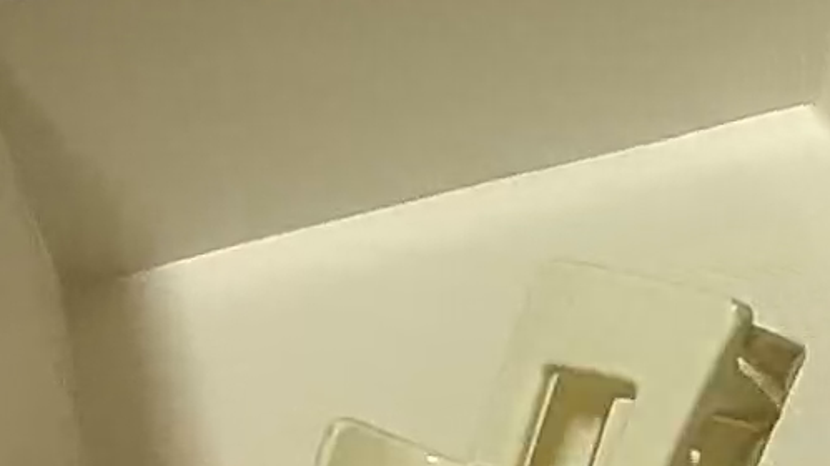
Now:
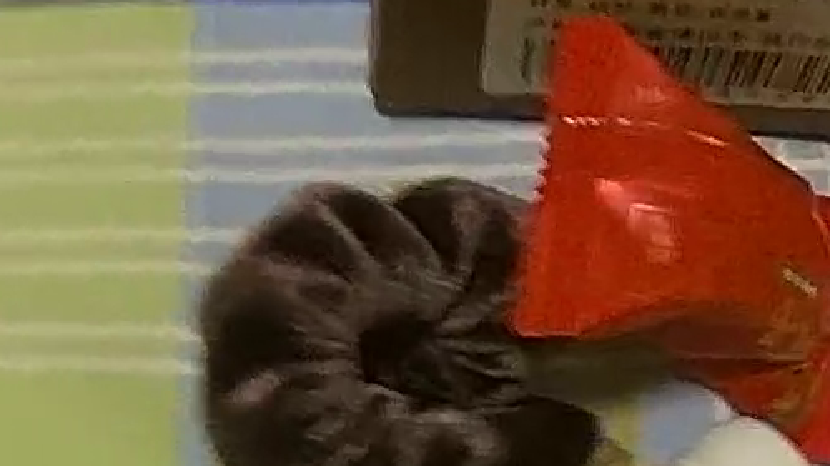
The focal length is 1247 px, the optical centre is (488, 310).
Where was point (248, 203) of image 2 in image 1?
out of view
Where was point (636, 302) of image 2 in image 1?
out of view
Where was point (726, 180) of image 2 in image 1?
out of view
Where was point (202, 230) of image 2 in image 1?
out of view
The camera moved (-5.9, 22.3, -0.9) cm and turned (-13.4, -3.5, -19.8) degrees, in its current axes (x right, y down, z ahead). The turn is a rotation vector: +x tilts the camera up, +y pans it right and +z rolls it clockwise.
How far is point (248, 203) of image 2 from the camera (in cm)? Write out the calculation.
Match in image 1: out of view, so can't triangulate
Depth: about 20.5 cm
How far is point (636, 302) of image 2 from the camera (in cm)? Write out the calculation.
Match in image 1: out of view, so can't triangulate
Depth: about 16.6 cm
